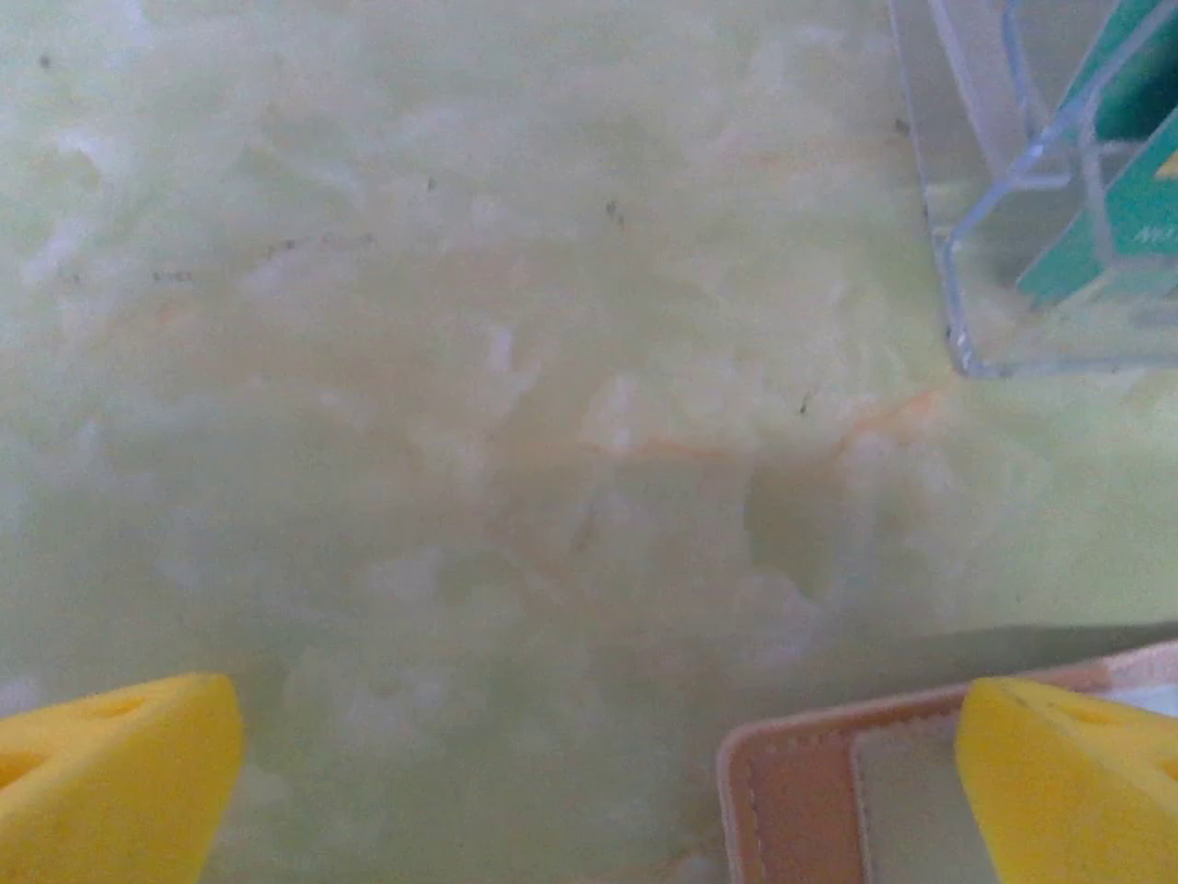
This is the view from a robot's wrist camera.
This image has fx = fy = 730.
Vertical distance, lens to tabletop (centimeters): 10.6
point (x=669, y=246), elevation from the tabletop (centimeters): 0.0
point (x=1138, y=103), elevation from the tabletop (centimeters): 3.3
